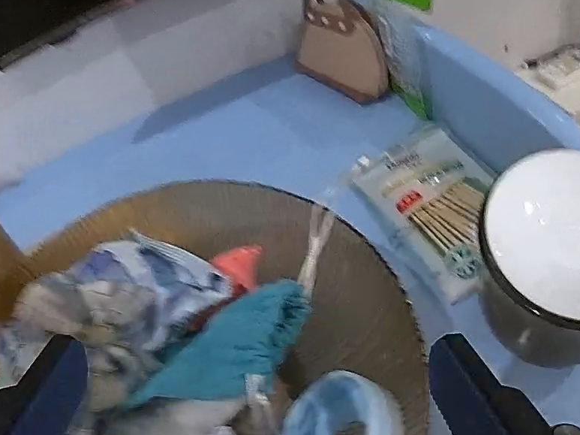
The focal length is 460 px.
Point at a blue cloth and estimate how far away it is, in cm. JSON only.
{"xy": [247, 339], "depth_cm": 19.5}
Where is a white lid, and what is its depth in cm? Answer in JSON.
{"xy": [576, 234], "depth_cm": 18.5}
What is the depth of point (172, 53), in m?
0.497
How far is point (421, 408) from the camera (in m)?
0.163
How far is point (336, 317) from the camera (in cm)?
24.0
